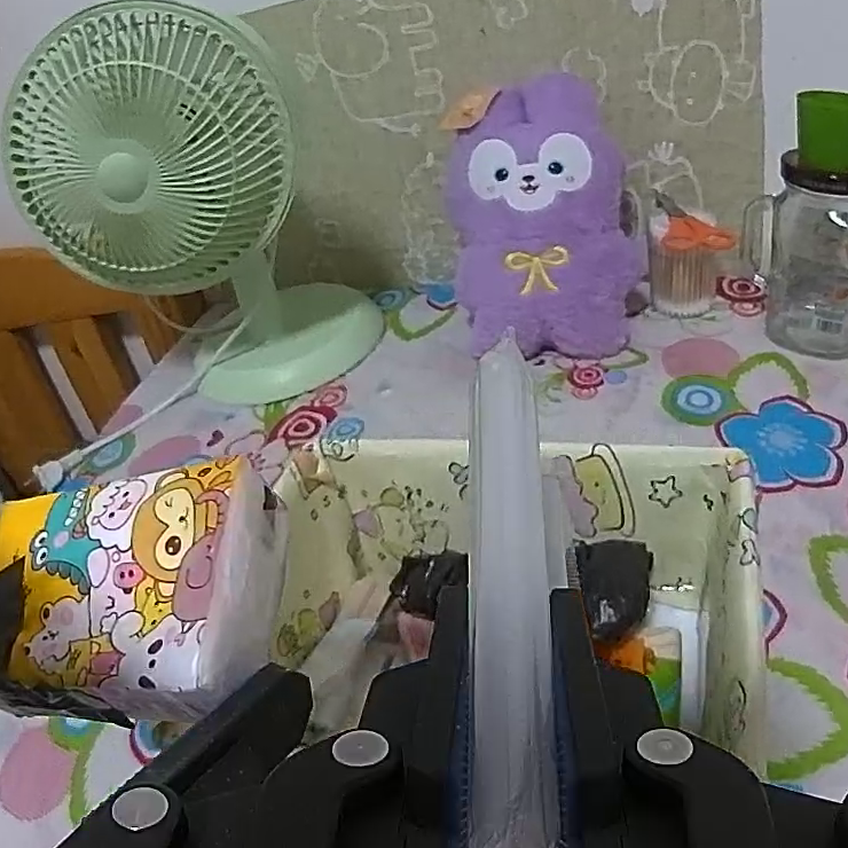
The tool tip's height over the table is 17.4 cm.
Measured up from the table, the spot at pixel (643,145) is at 11.9 cm.
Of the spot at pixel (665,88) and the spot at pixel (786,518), the spot at pixel (786,518) is lower.
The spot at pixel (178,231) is 16.1 cm above the table.
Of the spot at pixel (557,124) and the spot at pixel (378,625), the spot at pixel (557,124) is higher.
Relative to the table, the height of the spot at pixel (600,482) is 8.4 cm.
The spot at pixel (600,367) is 0.0 cm above the table.
